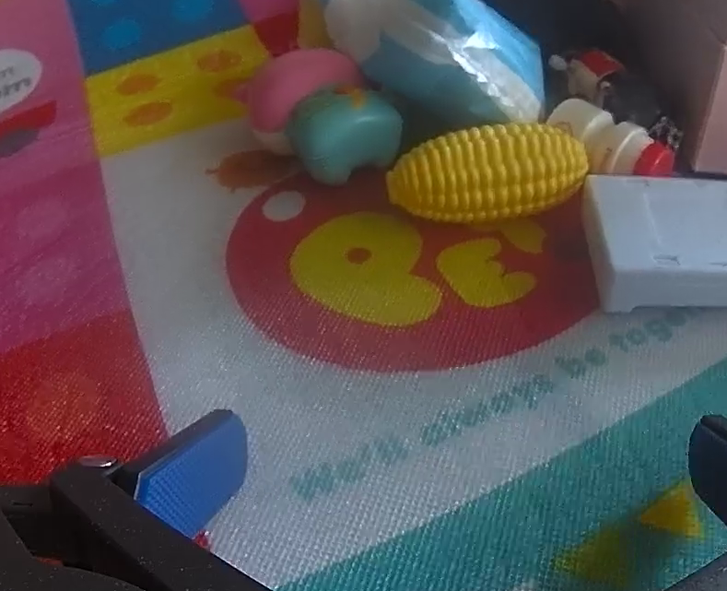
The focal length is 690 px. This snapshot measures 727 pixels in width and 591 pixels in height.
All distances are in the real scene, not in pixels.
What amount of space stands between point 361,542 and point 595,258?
105 millimetres

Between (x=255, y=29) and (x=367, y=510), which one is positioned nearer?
(x=367, y=510)

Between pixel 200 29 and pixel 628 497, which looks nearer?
pixel 628 497

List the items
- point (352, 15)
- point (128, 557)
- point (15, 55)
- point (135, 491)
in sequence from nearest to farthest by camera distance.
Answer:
1. point (128, 557)
2. point (135, 491)
3. point (352, 15)
4. point (15, 55)

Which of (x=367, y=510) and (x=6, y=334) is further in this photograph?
(x=6, y=334)

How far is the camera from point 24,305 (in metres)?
0.209

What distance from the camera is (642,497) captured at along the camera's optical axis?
14.6 cm

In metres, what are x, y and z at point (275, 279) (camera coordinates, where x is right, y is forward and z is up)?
(-0.027, 0.211, 0.005)

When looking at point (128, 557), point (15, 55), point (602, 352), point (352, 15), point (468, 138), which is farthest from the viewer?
point (15, 55)

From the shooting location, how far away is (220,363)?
186 mm

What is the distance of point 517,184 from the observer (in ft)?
0.680

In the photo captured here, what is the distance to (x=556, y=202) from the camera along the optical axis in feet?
0.708

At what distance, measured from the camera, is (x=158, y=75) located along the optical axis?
1.093 ft

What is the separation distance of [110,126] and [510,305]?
20.5 cm

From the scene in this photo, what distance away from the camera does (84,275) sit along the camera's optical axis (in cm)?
21.8

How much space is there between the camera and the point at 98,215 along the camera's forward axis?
243mm

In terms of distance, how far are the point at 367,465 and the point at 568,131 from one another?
0.137 meters

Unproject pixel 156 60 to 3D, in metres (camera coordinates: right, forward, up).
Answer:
(-0.116, 0.348, 0.125)

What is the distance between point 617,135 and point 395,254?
3.44 inches

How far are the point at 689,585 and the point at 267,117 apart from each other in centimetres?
21.5

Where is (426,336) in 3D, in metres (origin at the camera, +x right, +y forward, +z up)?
(0.017, 0.189, -0.011)

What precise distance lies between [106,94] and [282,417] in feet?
0.747

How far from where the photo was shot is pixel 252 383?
180mm
